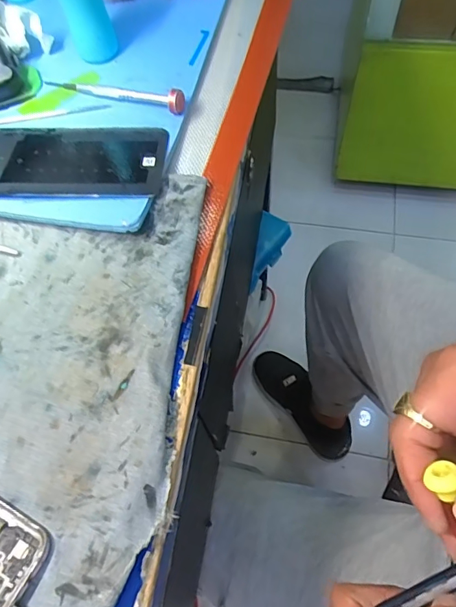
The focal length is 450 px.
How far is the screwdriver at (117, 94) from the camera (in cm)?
35.3
